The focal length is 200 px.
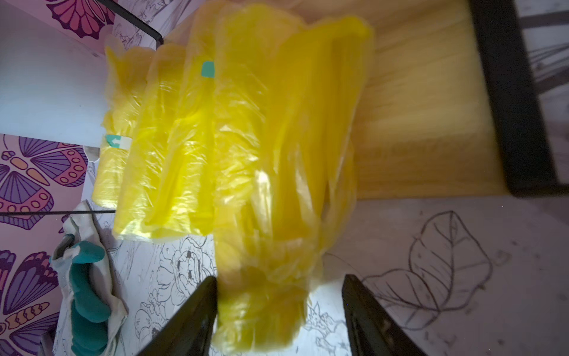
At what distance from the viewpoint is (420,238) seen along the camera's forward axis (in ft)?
0.328

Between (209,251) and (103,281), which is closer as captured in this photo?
(209,251)

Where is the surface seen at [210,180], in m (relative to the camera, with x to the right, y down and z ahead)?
(-0.040, 0.003, 0.117)

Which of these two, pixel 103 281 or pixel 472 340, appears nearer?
pixel 472 340

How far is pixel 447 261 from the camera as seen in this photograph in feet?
0.306

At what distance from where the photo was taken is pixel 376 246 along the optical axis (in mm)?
110

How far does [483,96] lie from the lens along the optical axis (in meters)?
0.086

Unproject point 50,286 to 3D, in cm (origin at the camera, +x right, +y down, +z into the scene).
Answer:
(-47.8, 21.8, 41.7)

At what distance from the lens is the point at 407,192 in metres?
0.096

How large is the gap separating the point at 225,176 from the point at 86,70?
31.5 centimetres

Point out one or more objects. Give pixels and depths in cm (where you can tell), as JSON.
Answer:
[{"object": "outermost yellow roll", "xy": [277, 185]}, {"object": "teal-and-beige glove", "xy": [86, 277], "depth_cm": 27.2}]

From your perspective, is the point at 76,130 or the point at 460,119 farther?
the point at 76,130

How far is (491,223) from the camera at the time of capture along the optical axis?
0.087 metres

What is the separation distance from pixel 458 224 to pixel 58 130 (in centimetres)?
41.6

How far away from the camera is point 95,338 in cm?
22.9

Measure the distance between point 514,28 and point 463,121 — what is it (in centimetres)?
3.8

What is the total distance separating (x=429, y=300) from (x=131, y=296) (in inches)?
11.81

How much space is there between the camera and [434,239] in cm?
9.7
